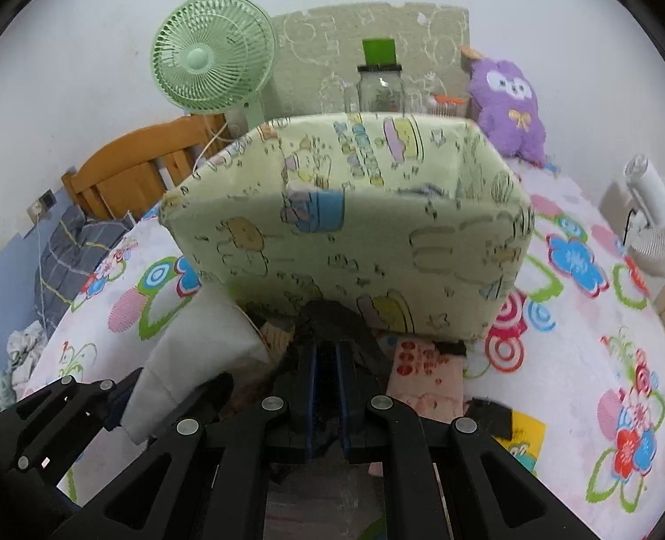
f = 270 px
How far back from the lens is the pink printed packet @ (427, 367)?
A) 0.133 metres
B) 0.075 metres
A) 0.133 metres
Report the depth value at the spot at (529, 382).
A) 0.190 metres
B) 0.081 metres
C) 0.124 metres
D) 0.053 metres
C) 0.124 metres
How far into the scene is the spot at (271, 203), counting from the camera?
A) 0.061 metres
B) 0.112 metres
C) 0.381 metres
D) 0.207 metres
B) 0.112 metres
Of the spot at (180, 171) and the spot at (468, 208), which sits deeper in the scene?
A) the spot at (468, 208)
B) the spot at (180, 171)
B) the spot at (180, 171)
